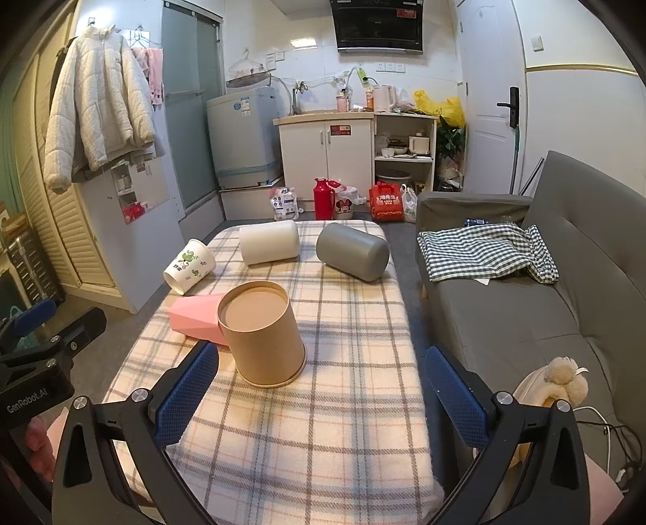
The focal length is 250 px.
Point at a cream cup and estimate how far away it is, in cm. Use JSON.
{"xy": [270, 242], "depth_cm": 42.2}
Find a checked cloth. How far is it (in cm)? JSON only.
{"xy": [488, 253], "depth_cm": 71.8}
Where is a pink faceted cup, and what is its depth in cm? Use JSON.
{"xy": [195, 317], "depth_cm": 27.2}
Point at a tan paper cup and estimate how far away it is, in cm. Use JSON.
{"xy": [262, 335], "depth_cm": 21.0}
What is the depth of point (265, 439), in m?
0.197
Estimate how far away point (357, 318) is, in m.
0.329
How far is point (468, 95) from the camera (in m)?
1.379
